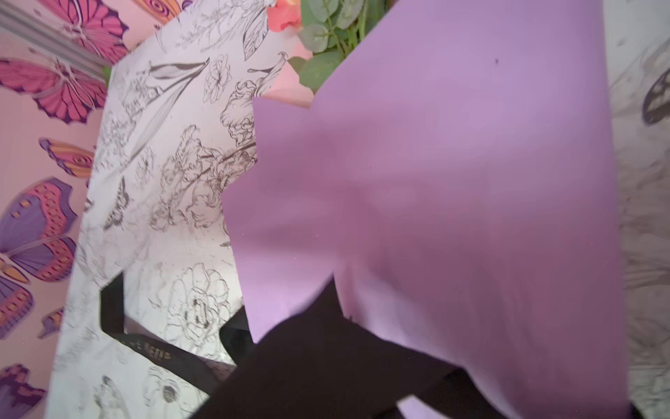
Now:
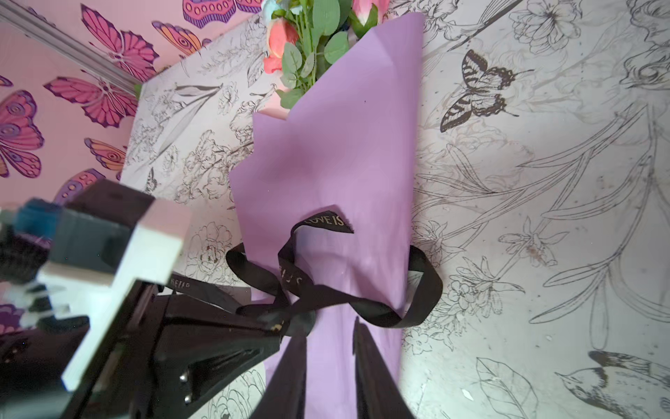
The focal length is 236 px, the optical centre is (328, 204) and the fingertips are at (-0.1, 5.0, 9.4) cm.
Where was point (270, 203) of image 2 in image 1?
[287, 249]
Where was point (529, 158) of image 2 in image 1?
out of view
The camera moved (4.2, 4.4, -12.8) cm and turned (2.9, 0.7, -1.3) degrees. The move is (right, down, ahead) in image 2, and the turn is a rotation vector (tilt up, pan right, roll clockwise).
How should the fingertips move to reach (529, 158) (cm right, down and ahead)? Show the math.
Match in image 1: out of view, so can't triangulate
Estimated depth ≈ 21.2 cm
Right of the camera ≈ 18.1 cm
Down from the camera ≈ -3.8 cm
Offset = (right, down, depth) − fingertips = (18.1, -3.8, 21.2) − (-0.1, 5.0, 9.4) = (18.2, -8.8, 11.8) cm
Between the fingers? no
